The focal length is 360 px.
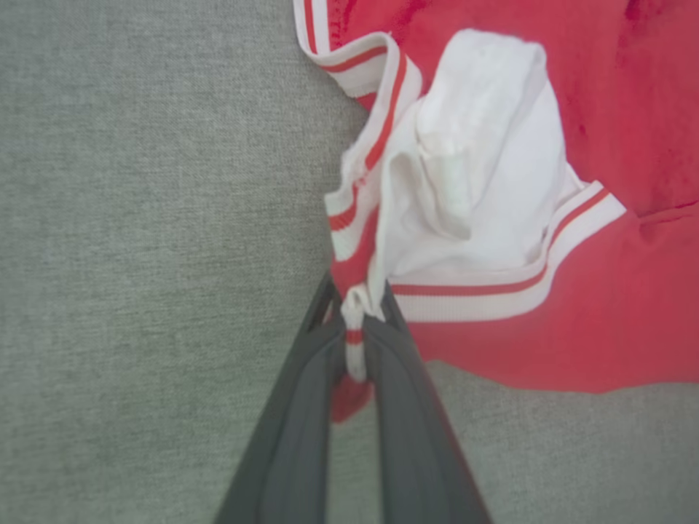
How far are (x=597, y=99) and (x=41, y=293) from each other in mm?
254

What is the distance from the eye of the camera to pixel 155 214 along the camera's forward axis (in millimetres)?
134

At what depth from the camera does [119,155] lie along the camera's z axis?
13.5 cm

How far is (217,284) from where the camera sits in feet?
0.44

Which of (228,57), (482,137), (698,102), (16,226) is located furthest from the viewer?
(698,102)

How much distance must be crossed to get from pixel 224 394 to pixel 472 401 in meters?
0.10

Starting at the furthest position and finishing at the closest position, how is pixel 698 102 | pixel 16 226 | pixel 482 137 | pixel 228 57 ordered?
pixel 698 102 → pixel 228 57 → pixel 16 226 → pixel 482 137

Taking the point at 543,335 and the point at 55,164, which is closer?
the point at 55,164

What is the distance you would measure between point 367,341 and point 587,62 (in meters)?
0.19

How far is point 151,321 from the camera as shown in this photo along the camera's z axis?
130 millimetres

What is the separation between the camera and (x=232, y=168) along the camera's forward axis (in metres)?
0.14

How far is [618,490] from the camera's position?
0.16 metres

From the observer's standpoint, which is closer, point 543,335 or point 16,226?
point 16,226

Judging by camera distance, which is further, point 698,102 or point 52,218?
point 698,102

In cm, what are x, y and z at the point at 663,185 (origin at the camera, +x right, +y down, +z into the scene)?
(16.6, -4.1, 17.5)

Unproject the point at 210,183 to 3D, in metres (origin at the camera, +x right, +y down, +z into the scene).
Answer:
(-0.053, -0.031, 0.139)

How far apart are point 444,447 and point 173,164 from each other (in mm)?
133

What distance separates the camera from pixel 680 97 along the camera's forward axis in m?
0.18

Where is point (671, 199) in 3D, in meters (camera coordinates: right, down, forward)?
(0.170, -0.033, 0.174)

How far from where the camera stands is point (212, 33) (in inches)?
5.84

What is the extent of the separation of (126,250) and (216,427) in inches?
2.80

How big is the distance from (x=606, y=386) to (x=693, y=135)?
0.482 feet

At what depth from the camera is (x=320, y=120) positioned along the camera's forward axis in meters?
0.15
